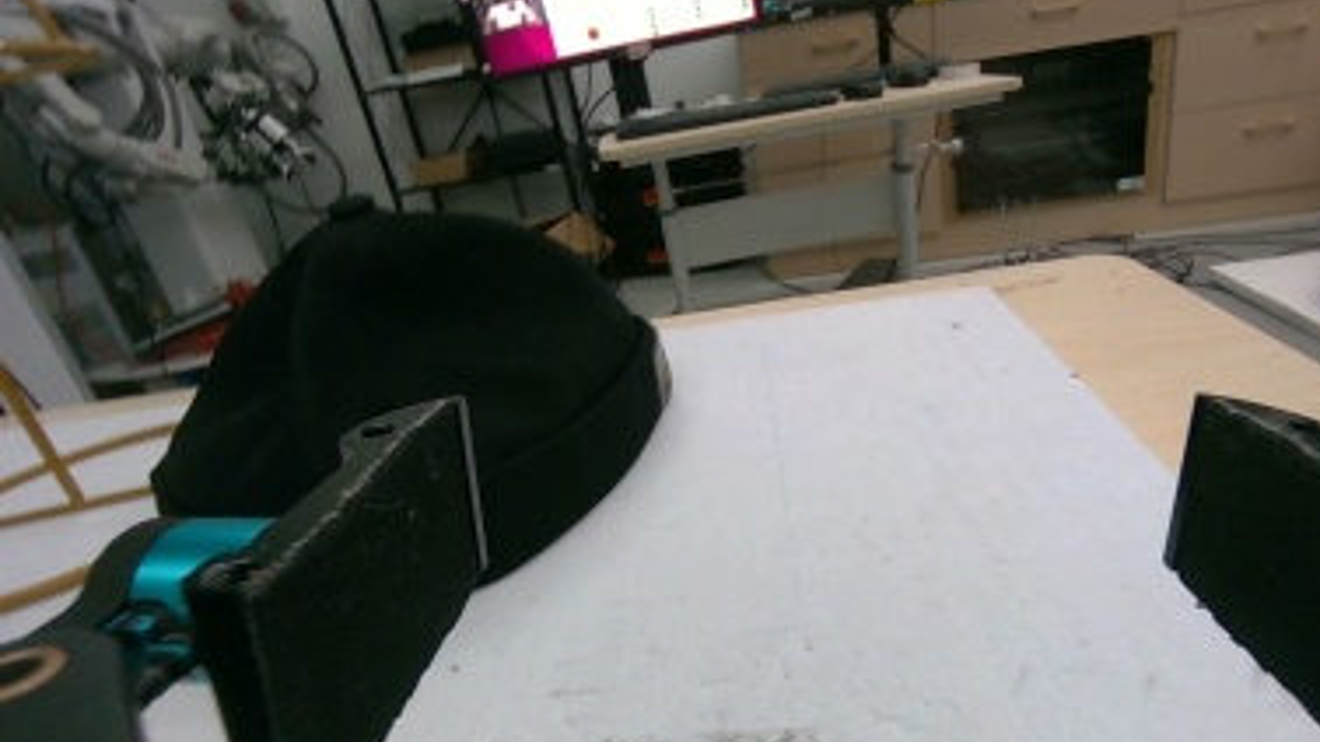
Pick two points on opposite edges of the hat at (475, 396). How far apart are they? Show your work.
True size ~ 16.5 cm
Edges: (222, 344), (650, 432)
Size in pixels = sqrt((650 - 222)**2 + (432 - 344)**2) = 437 px
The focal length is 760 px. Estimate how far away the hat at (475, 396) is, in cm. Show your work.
Distance from the camera = focal length * true size / size in pixels = 760 * 16.5 / 437 = 28.7 cm
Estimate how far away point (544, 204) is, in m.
3.199
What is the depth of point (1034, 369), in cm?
31.7
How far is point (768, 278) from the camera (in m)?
2.797
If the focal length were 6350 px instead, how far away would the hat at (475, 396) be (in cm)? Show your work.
Distance from the camera = focal length * true size / size in pixels = 6350 * 16.5 / 437 = 239.8 cm
